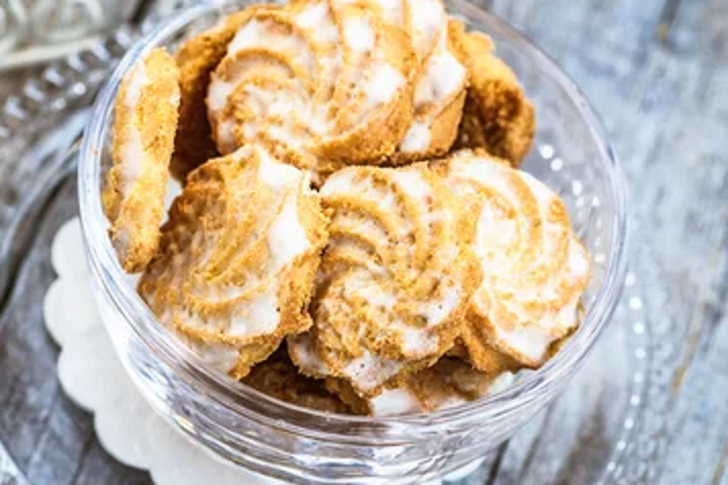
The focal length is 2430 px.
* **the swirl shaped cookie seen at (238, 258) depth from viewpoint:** 0.500 metres
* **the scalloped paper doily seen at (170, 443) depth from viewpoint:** 0.556 metres
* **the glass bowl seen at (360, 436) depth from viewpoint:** 0.500 metres
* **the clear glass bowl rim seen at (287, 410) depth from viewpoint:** 0.498 metres
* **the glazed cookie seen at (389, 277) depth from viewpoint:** 0.501 metres
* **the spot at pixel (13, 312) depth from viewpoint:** 0.573 metres
